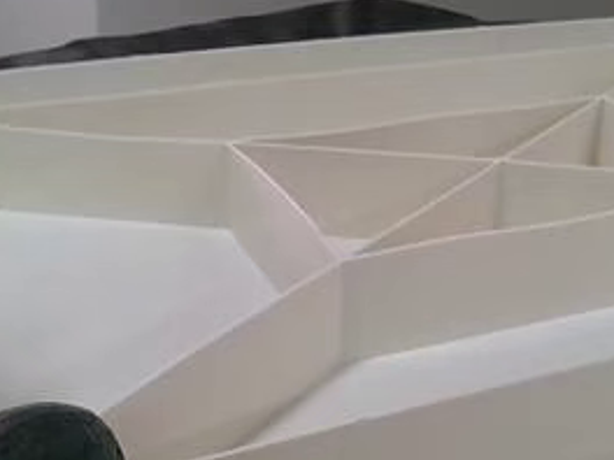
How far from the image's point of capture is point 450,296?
24.4cm

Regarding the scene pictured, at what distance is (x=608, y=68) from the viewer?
1.499ft

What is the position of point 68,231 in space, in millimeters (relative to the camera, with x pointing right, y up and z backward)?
(-81, -1, -323)

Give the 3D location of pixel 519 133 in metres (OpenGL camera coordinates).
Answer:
(0.087, 0.038, -0.390)

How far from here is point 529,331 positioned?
250 mm

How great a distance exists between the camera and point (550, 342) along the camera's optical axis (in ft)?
0.811

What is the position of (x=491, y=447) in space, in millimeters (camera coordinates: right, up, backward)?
(34, -40, -170)

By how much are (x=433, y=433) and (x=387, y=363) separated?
79mm

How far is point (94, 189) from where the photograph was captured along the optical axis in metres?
0.331

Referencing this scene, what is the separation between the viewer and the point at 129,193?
1.083ft

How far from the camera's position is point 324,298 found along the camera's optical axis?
0.738ft

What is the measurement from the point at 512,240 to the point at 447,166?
3.24 inches

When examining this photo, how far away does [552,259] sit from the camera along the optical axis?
0.835 feet

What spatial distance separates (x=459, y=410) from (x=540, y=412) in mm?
17

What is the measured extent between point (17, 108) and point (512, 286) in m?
0.206

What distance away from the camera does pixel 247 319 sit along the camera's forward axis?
20.6 cm
